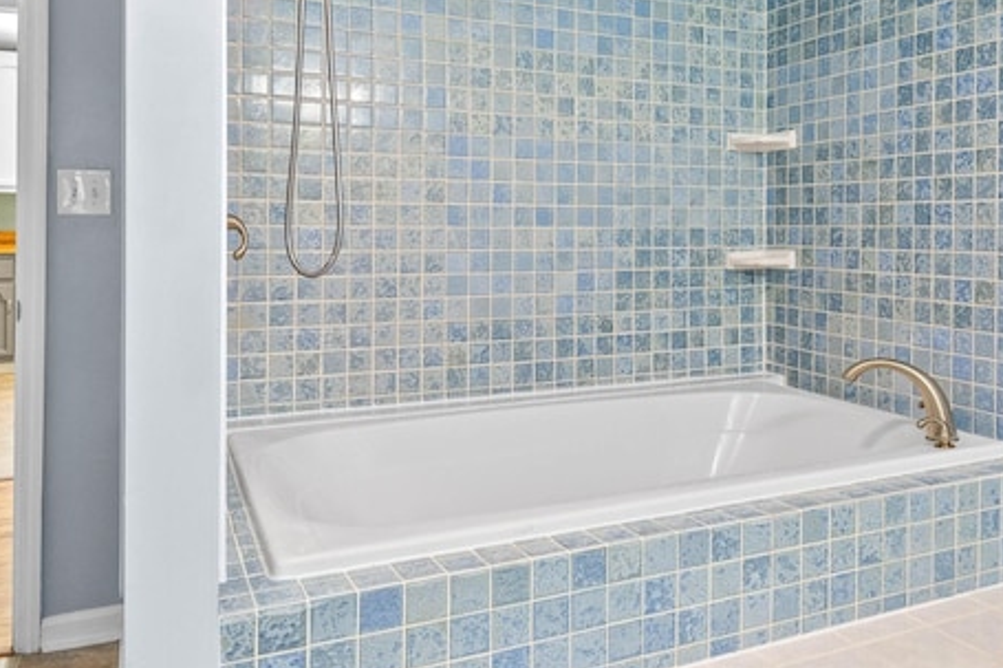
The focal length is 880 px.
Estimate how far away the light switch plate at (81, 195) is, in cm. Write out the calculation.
Endpoints: (56, 192), (112, 192)
Physical size ≈ 14.8 cm
Size in pixels = 112 - 56 = 56 px
Depth = focal length × physical size / size in pixels = 880 × 14.8 / 56 = 232.6 cm
